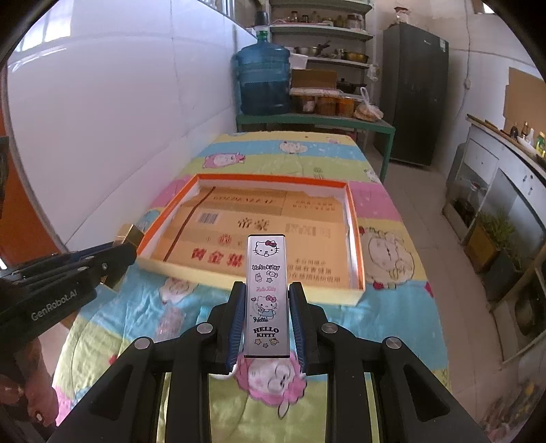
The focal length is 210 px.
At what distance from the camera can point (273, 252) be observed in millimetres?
132

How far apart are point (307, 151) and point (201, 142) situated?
343 millimetres

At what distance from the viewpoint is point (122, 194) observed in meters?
0.321

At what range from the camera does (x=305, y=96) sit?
0.884 meters

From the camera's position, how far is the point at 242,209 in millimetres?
352

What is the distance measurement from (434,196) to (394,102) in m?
0.894

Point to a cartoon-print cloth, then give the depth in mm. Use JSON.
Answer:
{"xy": [392, 307], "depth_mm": 211}

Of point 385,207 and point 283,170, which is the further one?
point 283,170

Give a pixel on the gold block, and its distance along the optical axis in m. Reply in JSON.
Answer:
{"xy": [131, 235], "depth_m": 0.155}

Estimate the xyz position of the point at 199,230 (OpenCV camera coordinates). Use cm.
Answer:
(-10.9, -0.4, 31.8)

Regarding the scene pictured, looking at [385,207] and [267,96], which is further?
[267,96]

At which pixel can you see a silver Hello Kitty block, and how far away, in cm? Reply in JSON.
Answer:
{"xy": [267, 293], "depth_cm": 11.7}

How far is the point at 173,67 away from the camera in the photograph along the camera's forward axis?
14.96 inches

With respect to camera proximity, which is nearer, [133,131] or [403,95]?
[133,131]

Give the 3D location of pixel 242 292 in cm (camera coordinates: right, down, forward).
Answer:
(-1.5, 3.3, 11.2)

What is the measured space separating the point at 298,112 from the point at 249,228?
901 millimetres

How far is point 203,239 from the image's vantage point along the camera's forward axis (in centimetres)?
30.4

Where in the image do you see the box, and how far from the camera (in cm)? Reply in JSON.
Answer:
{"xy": [273, 181], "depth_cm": 38.7}

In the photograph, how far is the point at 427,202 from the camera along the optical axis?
1263 mm

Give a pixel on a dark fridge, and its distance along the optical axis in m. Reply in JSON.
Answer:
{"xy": [415, 92], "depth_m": 1.218}

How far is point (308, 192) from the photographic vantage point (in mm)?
383

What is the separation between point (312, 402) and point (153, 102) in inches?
22.85
